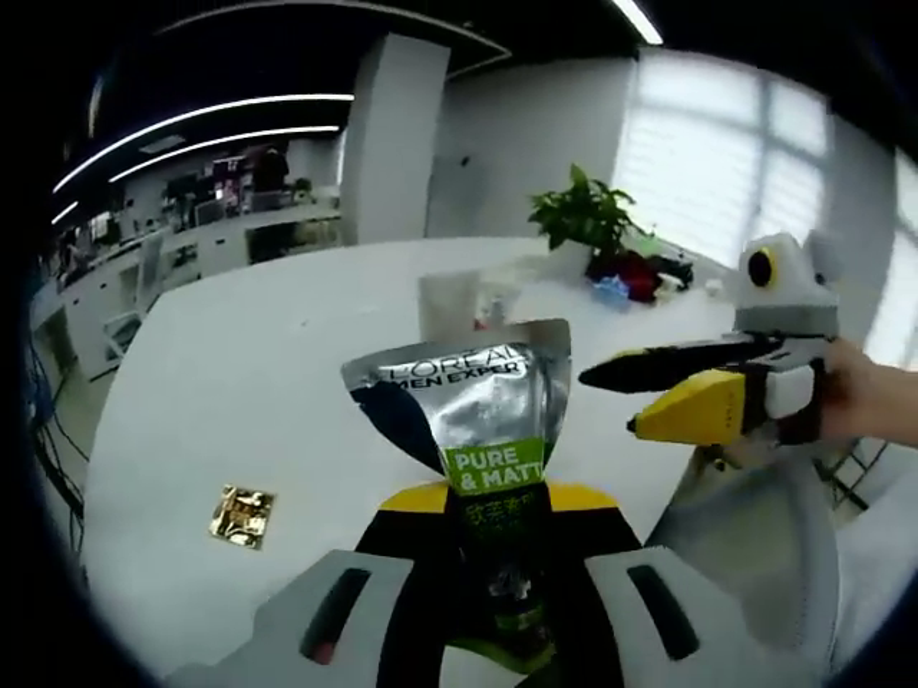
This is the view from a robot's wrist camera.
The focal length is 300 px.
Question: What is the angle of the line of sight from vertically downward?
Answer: about 60°

